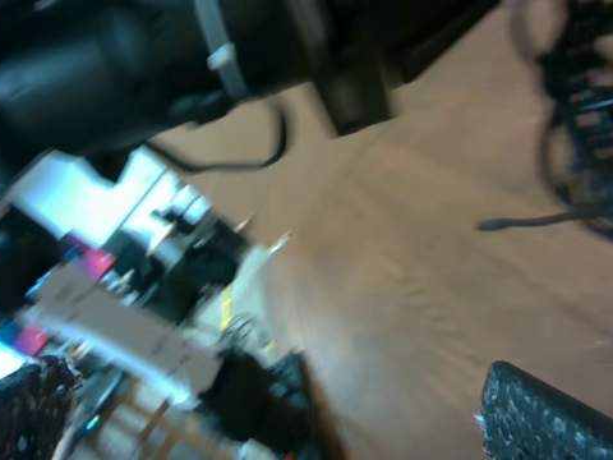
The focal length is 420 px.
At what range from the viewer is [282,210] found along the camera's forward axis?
39.25 inches

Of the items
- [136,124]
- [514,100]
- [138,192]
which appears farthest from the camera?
[138,192]

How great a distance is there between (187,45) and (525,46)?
762 mm

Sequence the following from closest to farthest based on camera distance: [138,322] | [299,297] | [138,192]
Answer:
1. [138,322]
2. [299,297]
3. [138,192]

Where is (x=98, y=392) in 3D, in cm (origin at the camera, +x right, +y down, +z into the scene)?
(-90.2, 70.7, 175.1)

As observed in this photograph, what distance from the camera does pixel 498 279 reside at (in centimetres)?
45.5

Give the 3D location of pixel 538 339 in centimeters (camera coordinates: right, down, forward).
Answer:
(20.6, 9.7, 37.9)

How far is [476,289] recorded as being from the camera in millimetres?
467

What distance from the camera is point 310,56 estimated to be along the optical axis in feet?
0.423

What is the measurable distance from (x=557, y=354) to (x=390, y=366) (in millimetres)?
182

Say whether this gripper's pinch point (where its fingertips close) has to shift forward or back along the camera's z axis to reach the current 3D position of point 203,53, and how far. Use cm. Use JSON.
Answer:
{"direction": "forward", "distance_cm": 3.3}

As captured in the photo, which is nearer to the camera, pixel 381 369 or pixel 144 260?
pixel 381 369

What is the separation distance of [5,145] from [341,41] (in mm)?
130

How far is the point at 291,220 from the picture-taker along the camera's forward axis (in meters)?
1.010

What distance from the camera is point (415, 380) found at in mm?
451

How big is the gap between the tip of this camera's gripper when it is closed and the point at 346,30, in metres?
0.099

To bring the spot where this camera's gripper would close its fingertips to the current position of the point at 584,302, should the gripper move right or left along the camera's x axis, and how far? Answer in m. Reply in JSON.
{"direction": "right", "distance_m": 0.245}

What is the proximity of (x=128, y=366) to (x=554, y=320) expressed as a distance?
1.306 ft

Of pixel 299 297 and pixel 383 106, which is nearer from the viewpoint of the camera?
pixel 383 106

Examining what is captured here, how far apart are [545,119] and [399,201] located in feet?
0.784

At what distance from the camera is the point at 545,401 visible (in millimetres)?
76

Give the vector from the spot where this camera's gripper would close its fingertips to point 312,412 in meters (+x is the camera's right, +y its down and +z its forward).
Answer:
(0.012, 0.193, 0.425)

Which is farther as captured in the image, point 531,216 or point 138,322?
point 531,216

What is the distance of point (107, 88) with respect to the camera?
0.428ft

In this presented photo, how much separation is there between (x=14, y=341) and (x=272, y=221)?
2.436 meters

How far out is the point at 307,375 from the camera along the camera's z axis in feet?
1.956

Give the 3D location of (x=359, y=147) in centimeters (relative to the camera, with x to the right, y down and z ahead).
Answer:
(12.3, -19.5, 98.8)
